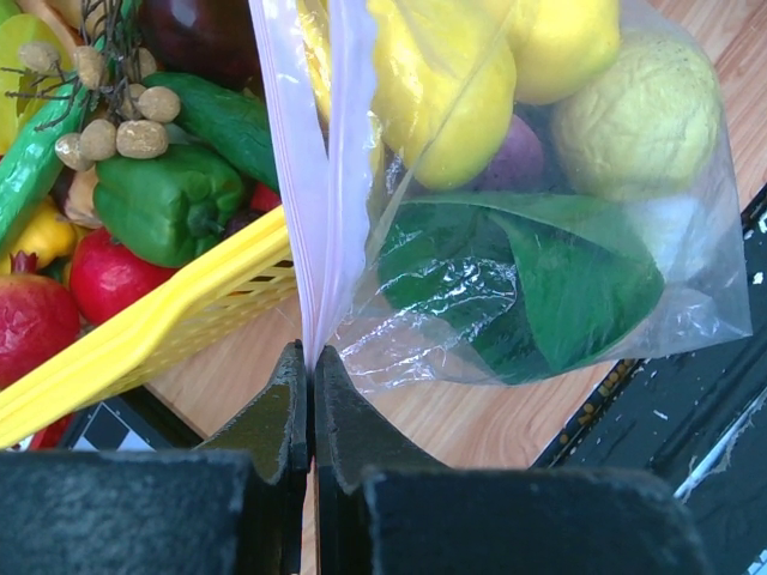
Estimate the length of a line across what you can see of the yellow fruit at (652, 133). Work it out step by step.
True size ≈ 5.7 cm
Endpoints: (596, 79), (696, 175)
Size in the image = √((696 − 596)² + (175 − 79)²) = 139 px
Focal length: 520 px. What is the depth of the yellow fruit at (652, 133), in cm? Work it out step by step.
Distance = focal length × true size / size in the image = 520 × 5.7 / 139 = 21.3 cm
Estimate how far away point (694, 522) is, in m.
0.33
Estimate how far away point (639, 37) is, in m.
0.22
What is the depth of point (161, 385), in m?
0.46
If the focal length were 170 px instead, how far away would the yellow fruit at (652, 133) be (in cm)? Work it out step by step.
Distance = focal length × true size / size in the image = 170 × 5.7 / 139 = 7.0 cm
